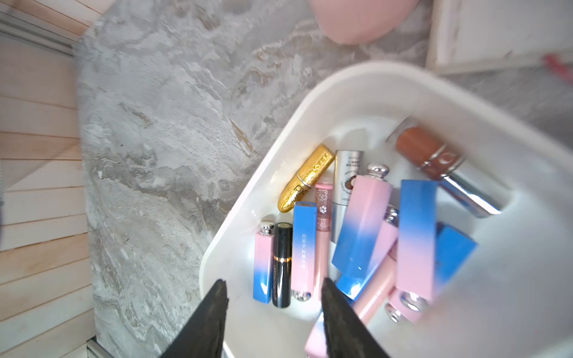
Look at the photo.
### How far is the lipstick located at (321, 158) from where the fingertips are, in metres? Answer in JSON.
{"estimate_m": 0.112}

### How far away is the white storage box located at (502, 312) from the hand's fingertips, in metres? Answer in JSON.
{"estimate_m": 0.169}

